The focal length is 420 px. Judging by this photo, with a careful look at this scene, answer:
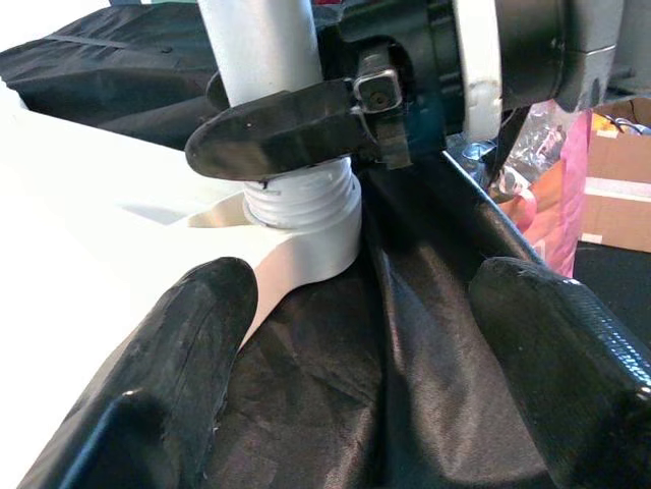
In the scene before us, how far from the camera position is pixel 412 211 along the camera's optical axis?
177mm

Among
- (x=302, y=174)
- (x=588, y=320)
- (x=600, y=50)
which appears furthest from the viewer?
(x=302, y=174)

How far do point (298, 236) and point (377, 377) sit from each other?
5.9 centimetres

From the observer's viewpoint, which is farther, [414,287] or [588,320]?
[414,287]

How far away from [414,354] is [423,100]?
0.274ft

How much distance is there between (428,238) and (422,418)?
2.84 inches

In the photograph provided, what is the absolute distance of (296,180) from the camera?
5.60 inches

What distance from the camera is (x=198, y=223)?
0.178 meters

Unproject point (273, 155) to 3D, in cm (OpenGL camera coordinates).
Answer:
(-1.7, 2.8, -12.2)

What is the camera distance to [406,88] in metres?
0.111

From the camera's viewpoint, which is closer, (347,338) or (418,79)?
(418,79)

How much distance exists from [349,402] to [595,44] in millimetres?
123

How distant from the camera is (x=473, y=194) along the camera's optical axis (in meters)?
0.159

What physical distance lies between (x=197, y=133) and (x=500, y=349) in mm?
111

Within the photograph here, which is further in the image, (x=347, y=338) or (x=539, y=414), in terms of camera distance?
(x=347, y=338)

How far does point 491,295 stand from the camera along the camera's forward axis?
9.2cm

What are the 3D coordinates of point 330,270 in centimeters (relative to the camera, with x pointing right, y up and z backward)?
(0.1, -0.9, -16.8)

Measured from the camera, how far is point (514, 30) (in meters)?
0.101

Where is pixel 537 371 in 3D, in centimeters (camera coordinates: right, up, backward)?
(3.8, -2.2, -7.3)

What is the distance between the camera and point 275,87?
4.96 inches

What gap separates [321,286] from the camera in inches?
6.67

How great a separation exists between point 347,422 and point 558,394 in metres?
0.076

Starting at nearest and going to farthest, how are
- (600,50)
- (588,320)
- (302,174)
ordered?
(588,320)
(600,50)
(302,174)
